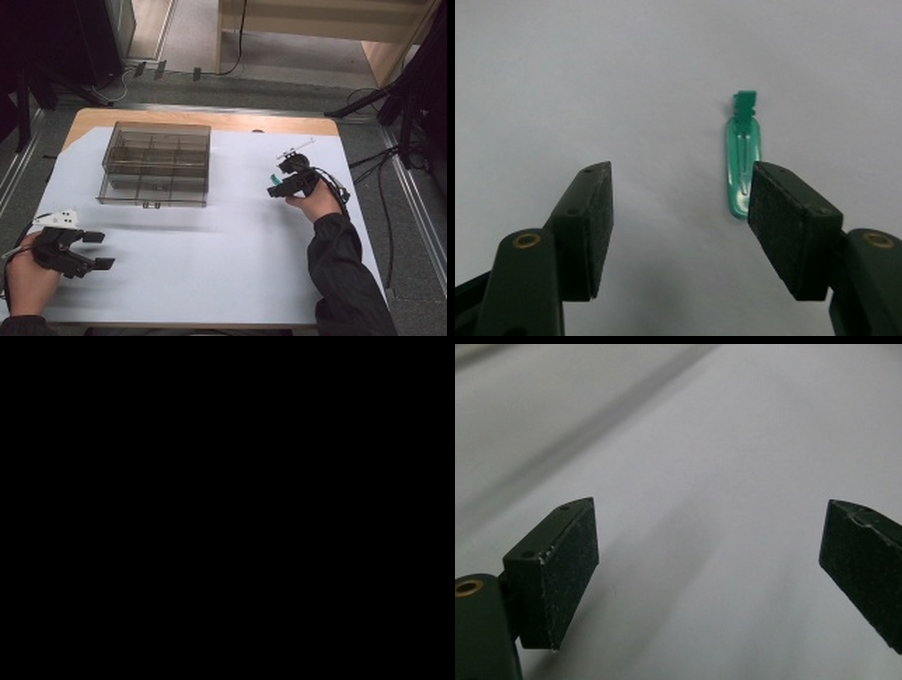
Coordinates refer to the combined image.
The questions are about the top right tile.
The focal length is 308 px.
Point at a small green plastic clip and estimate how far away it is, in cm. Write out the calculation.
Location: (743, 159)
Opposite edges: (743, 90), (743, 217)
Apparent size = 217 − 90 = 127 px
Real size ≈ 5.3 cm
Distance from the camera = focal length × real size ÷ apparent size = 308 × 5.3 ÷ 127 = 12.9 cm
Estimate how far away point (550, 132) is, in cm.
14.2
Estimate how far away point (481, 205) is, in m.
0.14
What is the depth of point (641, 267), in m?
0.13
